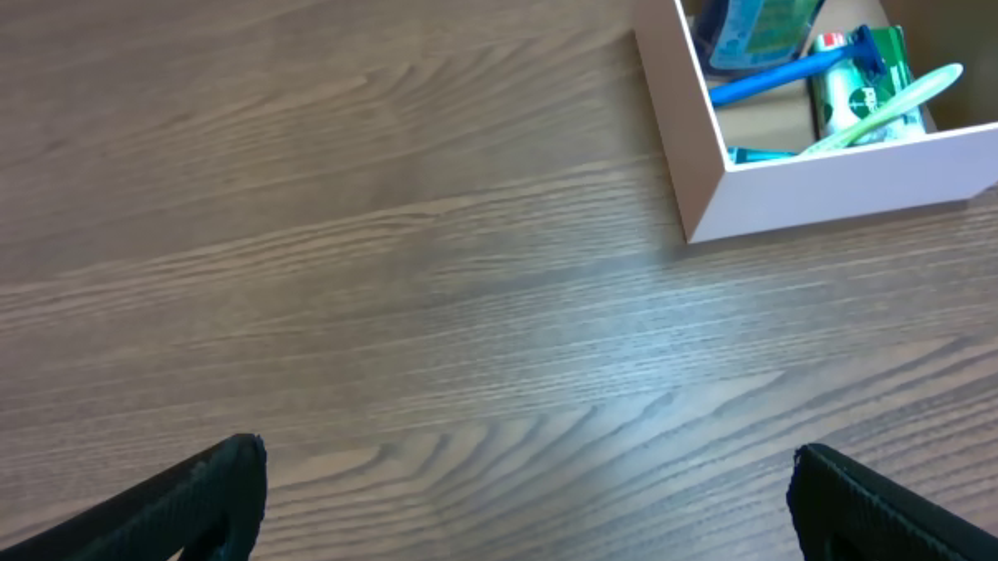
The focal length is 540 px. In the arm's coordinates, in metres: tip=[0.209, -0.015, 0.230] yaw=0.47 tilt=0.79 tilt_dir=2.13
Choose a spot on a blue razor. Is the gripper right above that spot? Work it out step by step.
Blue razor: pixel (863, 50)
Where the gripper would land: (563, 458)
Gap right in the picture ~ 0.197 m
Gap up in the picture ~ 0.250 m
Picture right, in the arm's axes = (cos(yaw), sin(yaw)) = (cos(0.47), sin(0.47)) = (0.892, 0.453)
Picture up, in the arm's axes = (-sin(yaw), cos(yaw)) = (-0.453, 0.892)
Move = gap right * picture right + gap up * picture up = 0.197 * (0.892, 0.453) + 0.250 * (-0.453, 0.892) = (0.062, 0.312) m
Goal = tip + move = (0.209, -0.015) + (0.062, 0.312) = (0.271, 0.297) m
Length of the move = sqrt(0.062**2 + 0.312**2) = 0.318 m
Lined up (within 0.02 m)? 0.318 >= 0.02, so no
